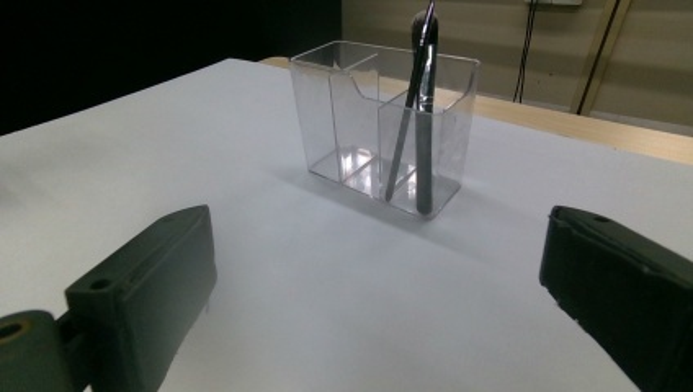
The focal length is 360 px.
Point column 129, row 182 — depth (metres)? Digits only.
0.334
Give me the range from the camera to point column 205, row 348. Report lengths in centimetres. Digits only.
19.4
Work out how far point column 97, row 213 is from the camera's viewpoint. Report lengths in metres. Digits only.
0.299
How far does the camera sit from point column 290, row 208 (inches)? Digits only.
11.2
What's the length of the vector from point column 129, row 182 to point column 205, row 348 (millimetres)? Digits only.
212
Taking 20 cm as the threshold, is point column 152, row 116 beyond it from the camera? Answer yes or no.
Yes.
